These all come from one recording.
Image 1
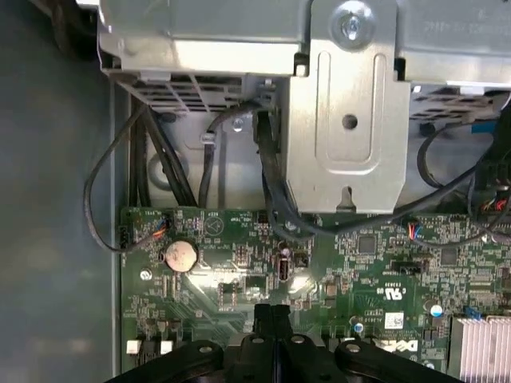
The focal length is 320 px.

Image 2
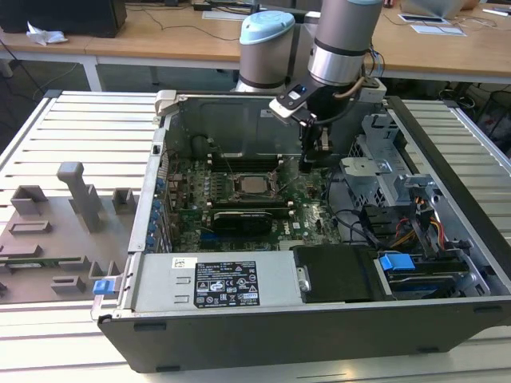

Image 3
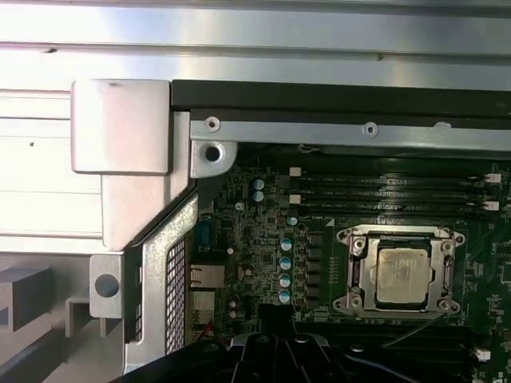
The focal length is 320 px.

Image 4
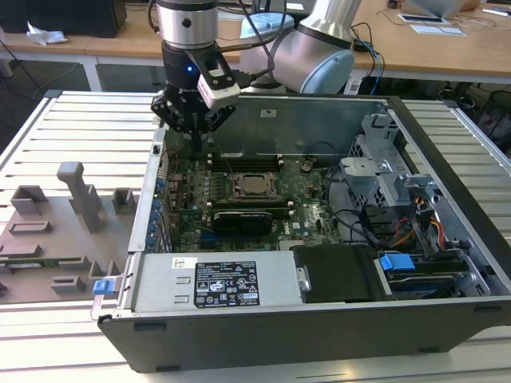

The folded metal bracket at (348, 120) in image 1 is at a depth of 12.5 cm.
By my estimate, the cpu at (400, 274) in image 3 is 24.4 cm from the camera.
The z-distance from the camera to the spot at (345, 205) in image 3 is 24.9 cm.
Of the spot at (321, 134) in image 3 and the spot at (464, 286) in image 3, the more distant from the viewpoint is the spot at (464, 286) in image 3.
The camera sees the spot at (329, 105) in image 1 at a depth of 12.3 cm.
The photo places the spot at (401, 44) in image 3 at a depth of 26.8 cm.
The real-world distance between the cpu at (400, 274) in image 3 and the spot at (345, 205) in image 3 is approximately 6.8 cm.
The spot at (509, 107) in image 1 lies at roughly 15.9 cm from the camera.
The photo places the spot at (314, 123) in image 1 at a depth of 12.4 cm.
